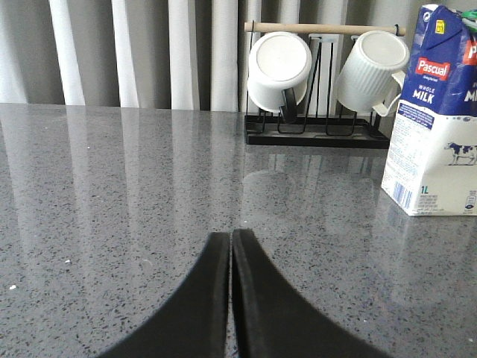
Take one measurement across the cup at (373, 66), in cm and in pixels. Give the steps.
Actual size ≈ 11.5 cm
Edges: (362, 111), (382, 31)
Apparent size = √((382 − 362)² + (111 − 31)²) = 82 px
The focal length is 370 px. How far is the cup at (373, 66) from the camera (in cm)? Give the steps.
Depth = focal length × actual size / apparent size = 370 × 11.5 / 82 = 51.9 cm
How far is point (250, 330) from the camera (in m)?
0.065
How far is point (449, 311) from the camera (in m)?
0.257
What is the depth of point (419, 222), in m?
0.368
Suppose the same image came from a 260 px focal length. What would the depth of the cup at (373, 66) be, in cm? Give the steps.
Depth = focal length × actual size / apparent size = 260 × 11.5 / 82 = 36.5 cm
